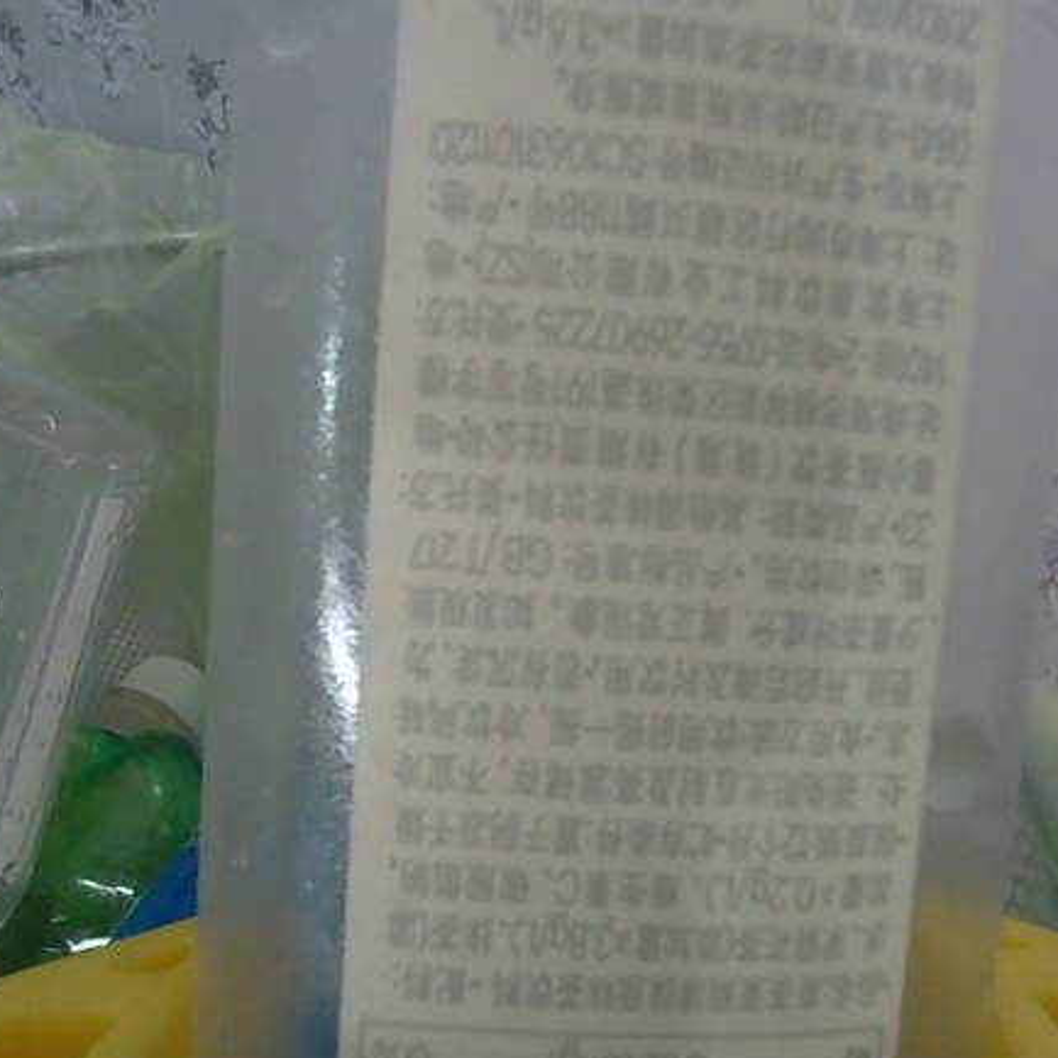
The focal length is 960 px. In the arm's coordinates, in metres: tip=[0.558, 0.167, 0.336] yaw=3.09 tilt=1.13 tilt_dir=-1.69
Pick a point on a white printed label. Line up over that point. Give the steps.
White printed label: pixel (648, 590)
Where the gripper would land: (564, 948)
Gap right in the picture ≈ 0.000 m
Gap up in the picture ≈ 0.005 m
Picture right, in the arm's axes = (cos(yaw), sin(yaw)) = (cos(3.09), sin(3.09)) = (-0.999, 0.052)
Picture up, in the arm's axes = (-sin(yaw), cos(yaw)) = (-0.052, -0.999)
Move = gap right * picture right + gap up * picture up = 0.000 * (-0.999, 0.052) + 0.005 * (-0.052, -0.999) = (0.000, -0.005) m
Goal = tip + move = (0.558, 0.167) + (0.000, -0.005) = (0.558, 0.162) m
Length of the move = sqrt(0.000^2 + (-0.005)^2) = 0.005 m
Lined up to begin with (within 0.02 m)? 0.005 < 0.02, so yes
